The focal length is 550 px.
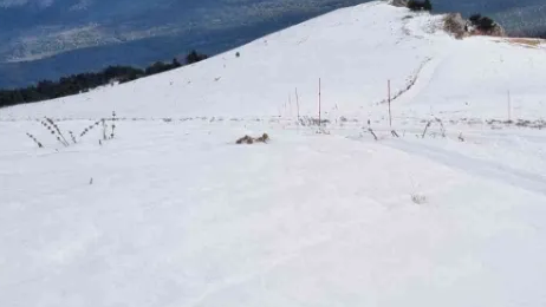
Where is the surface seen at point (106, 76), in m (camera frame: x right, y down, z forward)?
(-19.34, -9.00, 68.26)

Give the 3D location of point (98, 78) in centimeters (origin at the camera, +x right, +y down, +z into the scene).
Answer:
(-1979, -850, 6659)

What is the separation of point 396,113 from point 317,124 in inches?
228

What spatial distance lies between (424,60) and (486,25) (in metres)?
15.0

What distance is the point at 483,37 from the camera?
34268 mm

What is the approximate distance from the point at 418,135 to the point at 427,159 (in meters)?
2.67

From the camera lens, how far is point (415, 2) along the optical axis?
4204 centimetres

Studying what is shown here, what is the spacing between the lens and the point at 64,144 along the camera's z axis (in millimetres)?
7337

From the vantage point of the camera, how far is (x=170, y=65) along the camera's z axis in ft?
170

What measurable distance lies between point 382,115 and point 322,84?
1091 centimetres

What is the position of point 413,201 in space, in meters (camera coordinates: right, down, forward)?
(1.02, 0.34, 3.89)

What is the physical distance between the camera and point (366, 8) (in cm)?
4172

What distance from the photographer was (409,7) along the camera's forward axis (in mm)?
41023

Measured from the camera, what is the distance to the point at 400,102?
2052 cm

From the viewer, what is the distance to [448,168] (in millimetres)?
5124

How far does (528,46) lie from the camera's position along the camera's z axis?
30.2 m
